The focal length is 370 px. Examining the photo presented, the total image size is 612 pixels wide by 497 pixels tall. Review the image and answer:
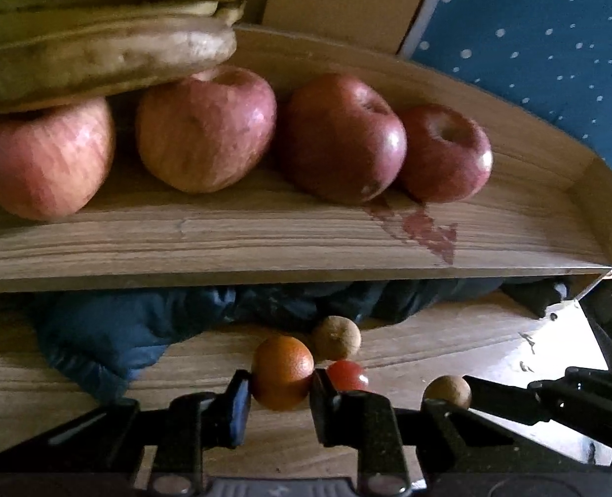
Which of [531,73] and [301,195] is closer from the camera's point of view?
[301,195]

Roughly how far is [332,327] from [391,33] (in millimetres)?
186

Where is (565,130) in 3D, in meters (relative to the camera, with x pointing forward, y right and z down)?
(0.298, 0.272, -0.132)

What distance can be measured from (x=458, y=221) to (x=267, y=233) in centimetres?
13.5

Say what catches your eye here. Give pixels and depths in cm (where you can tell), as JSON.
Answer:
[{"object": "raised wooden tray", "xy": [227, 239], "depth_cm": 16.4}, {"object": "small orange fruit", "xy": [283, 372], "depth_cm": 13.5}, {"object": "brown fruit", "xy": [448, 391]}]

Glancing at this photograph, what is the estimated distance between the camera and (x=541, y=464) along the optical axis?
54 mm

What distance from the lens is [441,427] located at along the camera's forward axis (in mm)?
75

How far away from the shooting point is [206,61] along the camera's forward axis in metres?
0.123

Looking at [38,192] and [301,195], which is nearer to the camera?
[38,192]

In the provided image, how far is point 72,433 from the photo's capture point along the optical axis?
0.206ft

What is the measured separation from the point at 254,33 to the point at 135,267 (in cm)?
13.4

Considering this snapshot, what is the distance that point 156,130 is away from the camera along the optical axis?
0.140m

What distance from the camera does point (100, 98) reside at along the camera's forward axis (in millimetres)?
129

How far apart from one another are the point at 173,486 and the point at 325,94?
0.555 ft

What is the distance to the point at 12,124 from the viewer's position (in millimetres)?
102

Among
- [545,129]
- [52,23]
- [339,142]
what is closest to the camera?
[52,23]

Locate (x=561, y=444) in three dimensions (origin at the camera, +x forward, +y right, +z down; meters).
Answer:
(0.221, 0.224, 0.157)

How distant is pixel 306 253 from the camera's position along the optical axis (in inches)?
6.85
